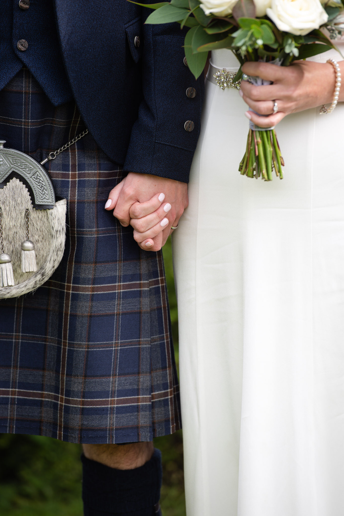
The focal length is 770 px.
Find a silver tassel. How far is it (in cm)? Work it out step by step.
Location: (28, 257)
Edge pixels: (27, 240), (29, 272)
Apparent size = sqrt((29 - 27)**2 + (272 - 240)**2) = 32 px
Physical size ~ 4.9 cm
Depth = focal length * physical size / apparent size = 770 * 4.9 / 32 = 117.9 cm
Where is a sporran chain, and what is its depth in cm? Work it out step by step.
Location: (64, 147)
Edge pixels: (40, 164), (87, 130)
Apparent size = sqrt((87 - 40)**2 + (164 - 130)**2) = 58 px
Physical size ~ 9.2 cm
Depth = focal length * physical size / apparent size = 770 * 9.2 / 58 = 122.1 cm
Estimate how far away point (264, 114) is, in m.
1.066
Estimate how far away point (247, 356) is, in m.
1.201
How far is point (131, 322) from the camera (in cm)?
126.7
